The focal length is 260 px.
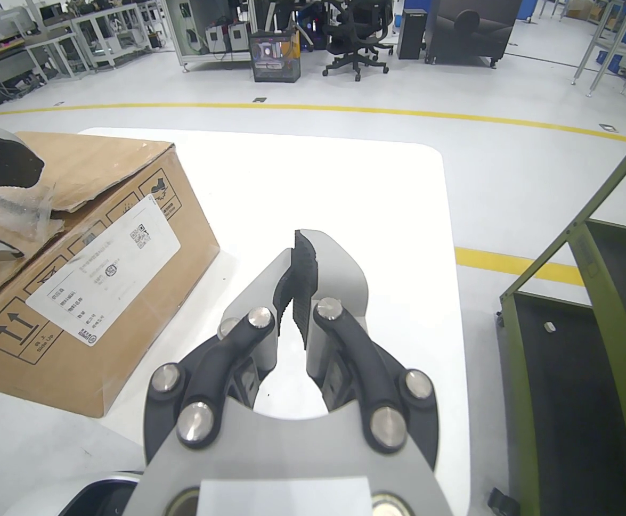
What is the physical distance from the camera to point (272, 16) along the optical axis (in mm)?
2469

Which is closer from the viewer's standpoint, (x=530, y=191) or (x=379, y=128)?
(x=530, y=191)

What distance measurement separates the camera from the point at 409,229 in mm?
382

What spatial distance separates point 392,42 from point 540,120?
7.597 feet

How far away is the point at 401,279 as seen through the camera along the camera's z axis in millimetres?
330

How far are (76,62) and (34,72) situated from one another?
721mm

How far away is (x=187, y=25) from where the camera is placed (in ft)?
9.208

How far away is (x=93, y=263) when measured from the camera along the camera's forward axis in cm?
19.7

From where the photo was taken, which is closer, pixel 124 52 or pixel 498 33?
pixel 498 33

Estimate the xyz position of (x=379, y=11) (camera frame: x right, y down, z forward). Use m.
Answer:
(0.657, -2.409, 2.358)

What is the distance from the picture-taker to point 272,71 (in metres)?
2.612

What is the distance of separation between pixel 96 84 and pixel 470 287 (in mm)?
4763

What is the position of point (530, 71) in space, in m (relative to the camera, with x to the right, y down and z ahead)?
(2.490, -2.121, 2.759)

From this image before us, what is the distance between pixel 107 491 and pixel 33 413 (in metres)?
0.631

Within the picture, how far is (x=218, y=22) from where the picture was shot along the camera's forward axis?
9.277 feet

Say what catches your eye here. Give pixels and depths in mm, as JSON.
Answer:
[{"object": "box", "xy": [89, 278], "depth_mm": 196}]

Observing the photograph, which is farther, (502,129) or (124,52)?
(124,52)

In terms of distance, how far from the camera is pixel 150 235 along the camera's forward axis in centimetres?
24.5
